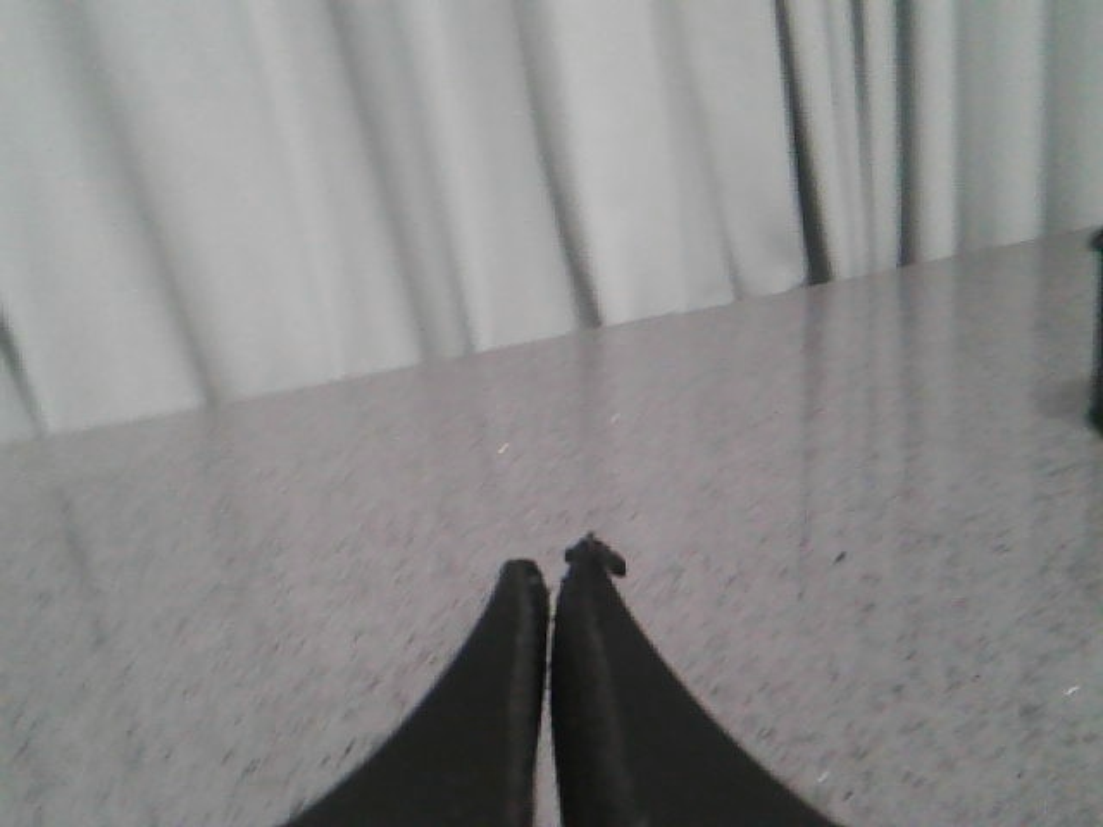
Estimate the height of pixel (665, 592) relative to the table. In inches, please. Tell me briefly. Measured up from the table, pixel (665, 592) is at 0.0 inches.
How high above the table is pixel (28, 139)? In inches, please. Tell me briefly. Relative to the table, the height of pixel (28, 139) is 7.5 inches.
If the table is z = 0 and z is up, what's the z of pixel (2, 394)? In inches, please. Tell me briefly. Measured up from the table, pixel (2, 394) is at 1.3 inches.
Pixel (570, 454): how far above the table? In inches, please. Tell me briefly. Measured up from the table, pixel (570, 454) is at 0.0 inches.
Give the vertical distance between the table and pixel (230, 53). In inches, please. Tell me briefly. Pixel (230, 53) is 9.1 inches above the table.
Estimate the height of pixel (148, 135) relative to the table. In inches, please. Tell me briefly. Measured up from the table, pixel (148, 135) is at 7.3 inches.
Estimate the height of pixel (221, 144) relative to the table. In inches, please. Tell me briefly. Measured up from the table, pixel (221, 144) is at 6.9 inches.
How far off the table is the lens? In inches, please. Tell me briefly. The camera is 7.2 inches above the table.
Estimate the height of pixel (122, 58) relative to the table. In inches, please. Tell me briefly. Measured up from the table, pixel (122, 58) is at 9.3 inches.
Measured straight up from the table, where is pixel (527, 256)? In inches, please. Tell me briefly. Measured up from the table, pixel (527, 256) is at 2.7 inches.
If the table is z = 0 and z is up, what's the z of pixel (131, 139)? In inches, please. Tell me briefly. Relative to the table, the height of pixel (131, 139) is 7.2 inches.
